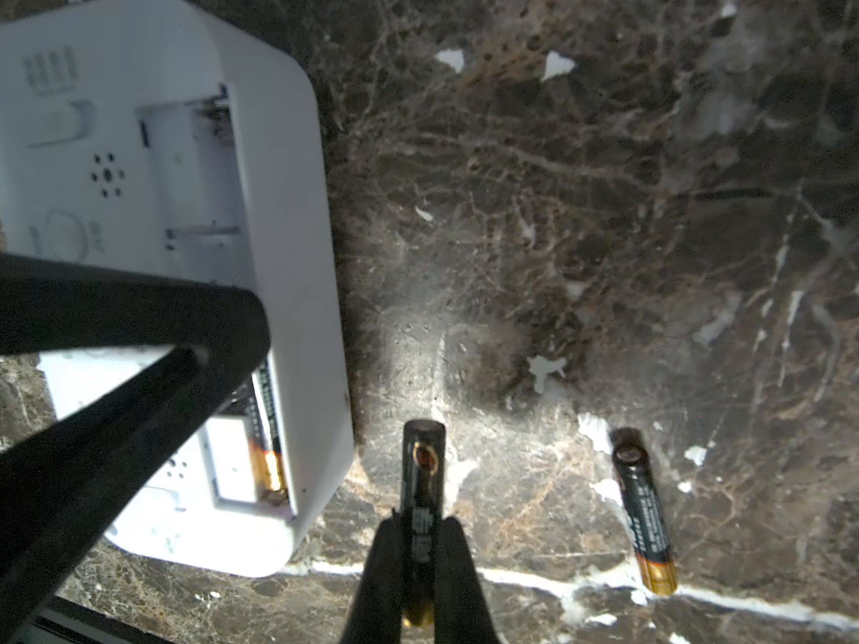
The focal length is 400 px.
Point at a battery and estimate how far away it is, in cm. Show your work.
Position in the image: (630, 457)
Opposite edges: (626, 441), (664, 595)
Size in pixels = √((664 - 626)² + (595 - 441)²) = 159 px
True size ≈ 4.6 cm
Depth = focal length × true size / size in pixels = 400 × 4.6 / 159 = 11.6 cm
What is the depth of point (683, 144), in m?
0.101
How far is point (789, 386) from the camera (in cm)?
10.8
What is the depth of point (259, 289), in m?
0.094
